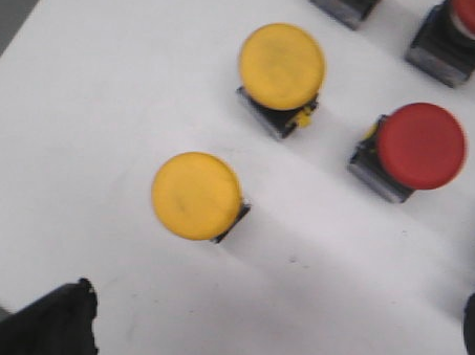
Moving the red button at 422,149 toward the yellow button at 281,60: is that a move to the left or to the right in this view?
Answer: Left
For grasp planning: is the width of the yellow button at 281,60 more than 20 millimetres? Yes or no?
Answer: Yes
Does the red button at 422,149 span less than 20 millimetres in width? Yes or no?
Answer: No
